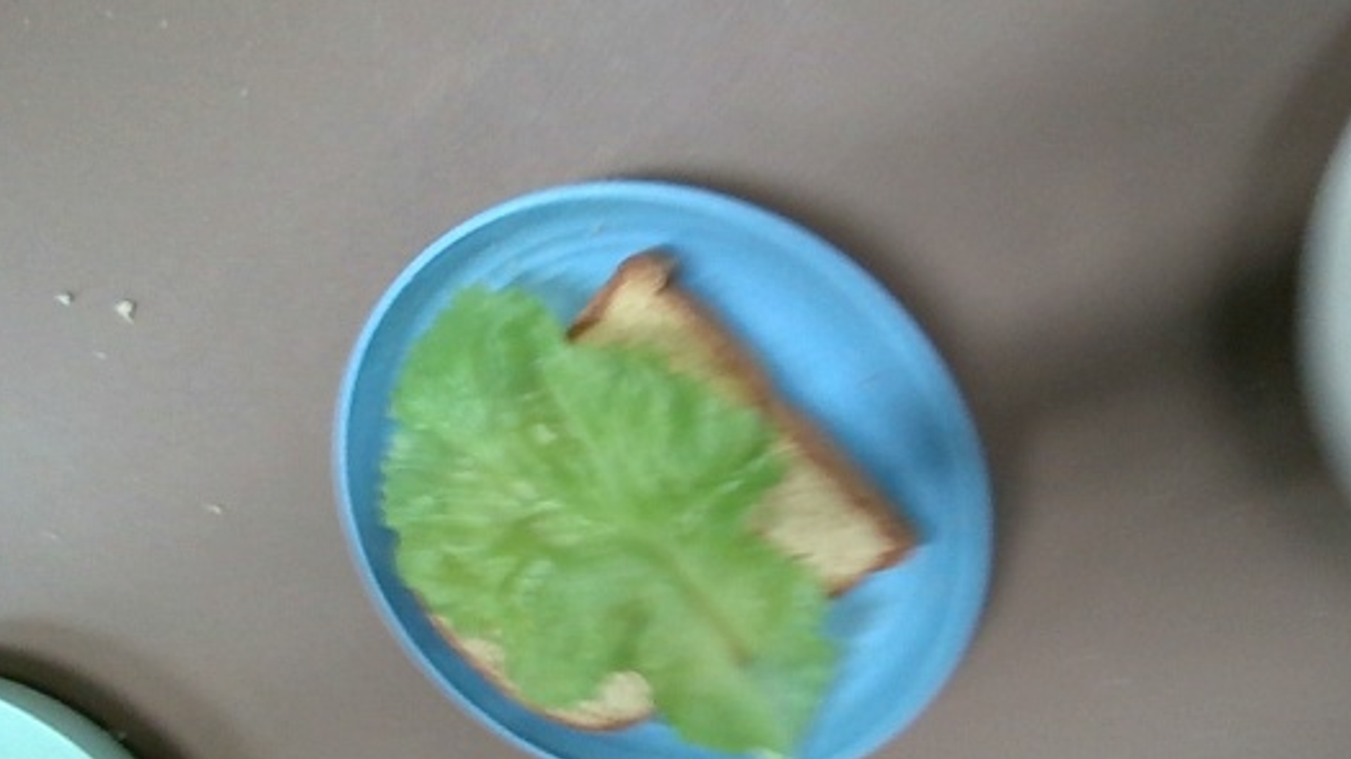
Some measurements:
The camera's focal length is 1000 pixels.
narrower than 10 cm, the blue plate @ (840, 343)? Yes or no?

No.

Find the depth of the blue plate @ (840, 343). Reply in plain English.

Looking through the camera, the blue plate @ (840, 343) is about 26.2 cm away.

